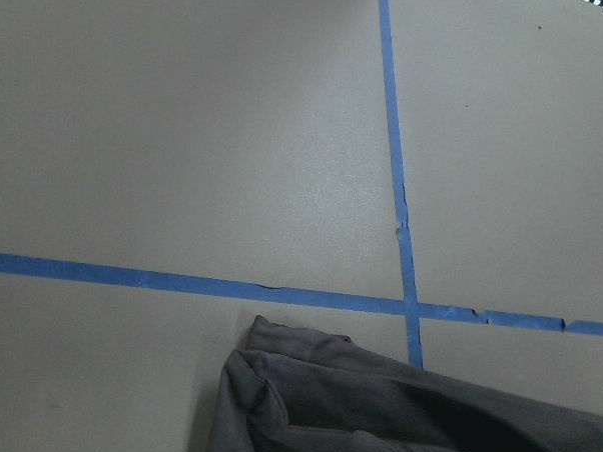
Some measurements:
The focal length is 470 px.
From the viewpoint of this photo, pixel column 94, row 160 is 27.7 cm away.
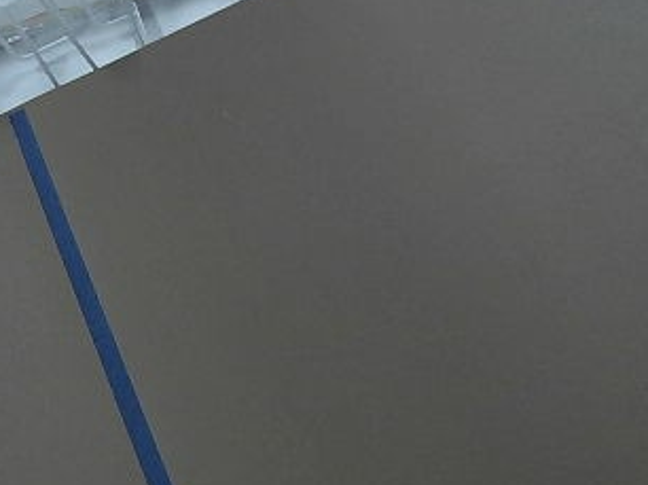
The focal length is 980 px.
From the viewpoint of this photo, pixel column 176, row 460 is 45.8 cm away.
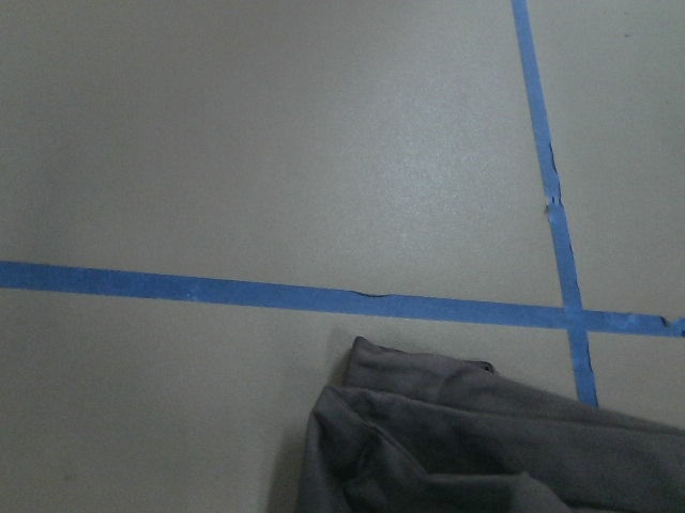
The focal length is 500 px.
From the viewpoint of this photo, pixel column 445, row 406 is 18.7 cm away.
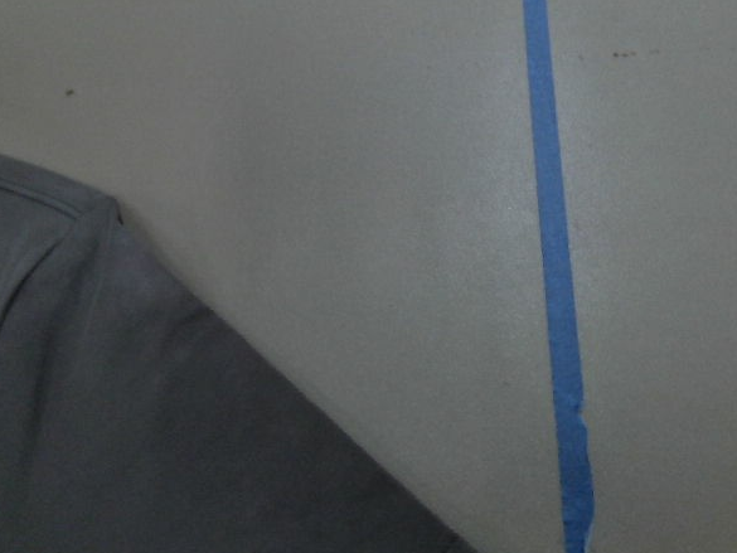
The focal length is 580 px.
From the viewpoint of this photo, pixel column 231, row 449 is 20.5 cm away.
